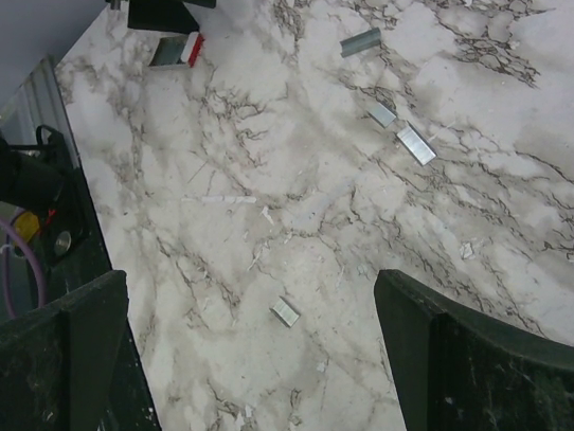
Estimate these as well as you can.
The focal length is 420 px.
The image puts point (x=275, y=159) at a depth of 36 centimetres.
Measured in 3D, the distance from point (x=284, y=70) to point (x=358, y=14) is 8 centimetres.
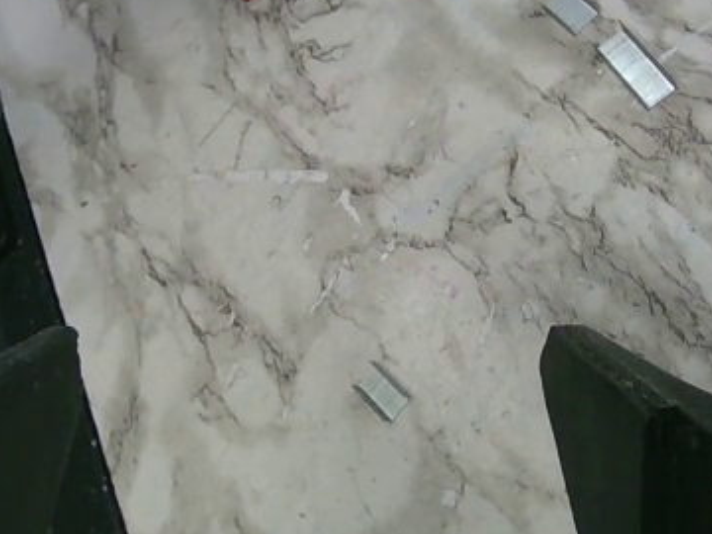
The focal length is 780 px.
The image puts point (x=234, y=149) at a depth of 39 centimetres.
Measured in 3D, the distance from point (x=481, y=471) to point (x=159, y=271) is 20 centimetres.
